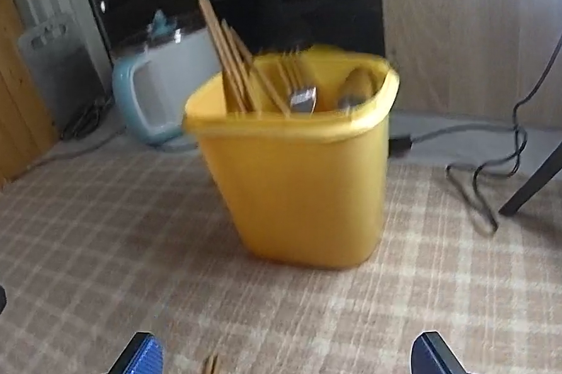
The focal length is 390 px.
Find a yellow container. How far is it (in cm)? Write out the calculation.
Pixel: (300, 181)
Opposite edges: (198, 143), (386, 164)
Size in the image = sqrt((386 - 198)^2 + (164 - 143)^2) = 189 px
Actual size: about 12.8 cm
Distance from the camera = focal length * actual size / size in the image = 390 * 12.8 / 189 = 26.4 cm
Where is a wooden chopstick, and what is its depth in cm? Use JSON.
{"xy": [208, 365], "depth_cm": 26.5}
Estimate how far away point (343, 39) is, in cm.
56.9
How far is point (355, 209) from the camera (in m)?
0.264
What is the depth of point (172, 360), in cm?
27.5
